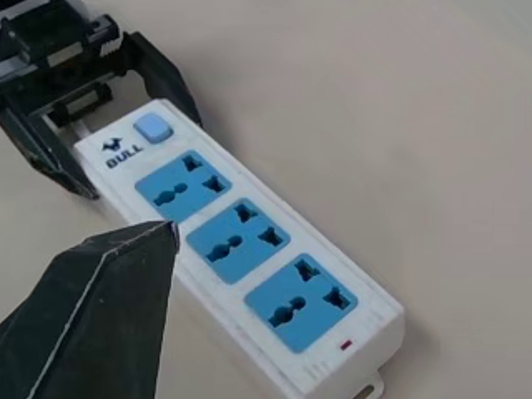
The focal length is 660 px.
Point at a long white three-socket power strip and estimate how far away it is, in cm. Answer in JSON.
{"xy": [310, 325], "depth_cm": 24.7}
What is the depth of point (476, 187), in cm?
33.0
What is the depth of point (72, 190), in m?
0.312
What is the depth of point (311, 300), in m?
0.253
